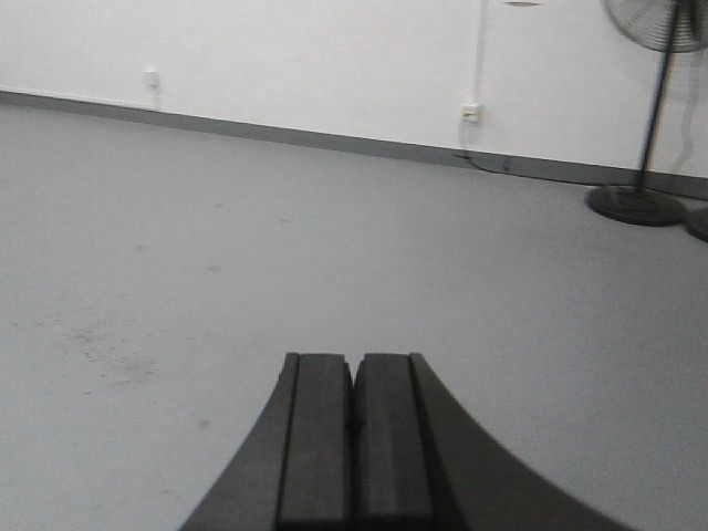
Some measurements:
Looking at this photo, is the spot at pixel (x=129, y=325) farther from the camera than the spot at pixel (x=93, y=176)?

nope

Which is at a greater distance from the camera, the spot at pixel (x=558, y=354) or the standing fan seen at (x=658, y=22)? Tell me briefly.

Probably the standing fan seen at (x=658, y=22).

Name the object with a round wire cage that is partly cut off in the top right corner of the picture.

It is a standing fan.

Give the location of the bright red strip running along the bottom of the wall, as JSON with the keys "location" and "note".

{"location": "along the bottom of the wall, where it meets the floor", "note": "The strip is grey, not bright red."}

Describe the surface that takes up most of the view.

It is a smooth grey floor with a few dark marks and smudges on it.

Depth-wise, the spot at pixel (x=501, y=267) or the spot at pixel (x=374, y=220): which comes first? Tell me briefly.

The spot at pixel (x=501, y=267), it seems.

